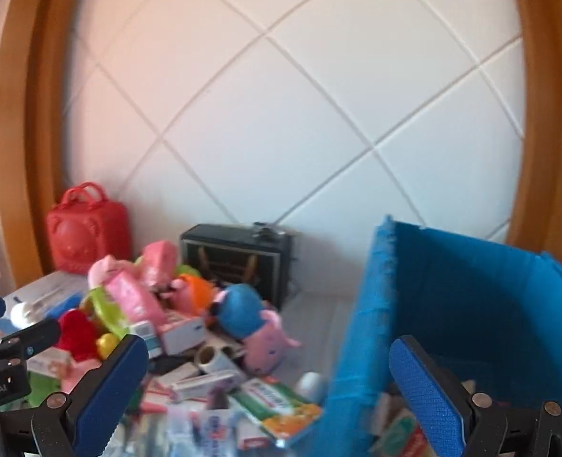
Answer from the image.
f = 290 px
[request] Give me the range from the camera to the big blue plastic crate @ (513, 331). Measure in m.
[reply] Around 0.472 metres.
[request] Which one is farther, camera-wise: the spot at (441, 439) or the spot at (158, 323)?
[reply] The spot at (158, 323).
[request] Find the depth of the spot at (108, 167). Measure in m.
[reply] Around 0.846 metres.
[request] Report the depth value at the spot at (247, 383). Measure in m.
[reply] Around 0.436 metres.
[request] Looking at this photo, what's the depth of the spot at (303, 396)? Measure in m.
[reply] Around 0.432 metres.
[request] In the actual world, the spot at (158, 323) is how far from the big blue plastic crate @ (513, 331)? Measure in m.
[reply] Around 0.738 metres.
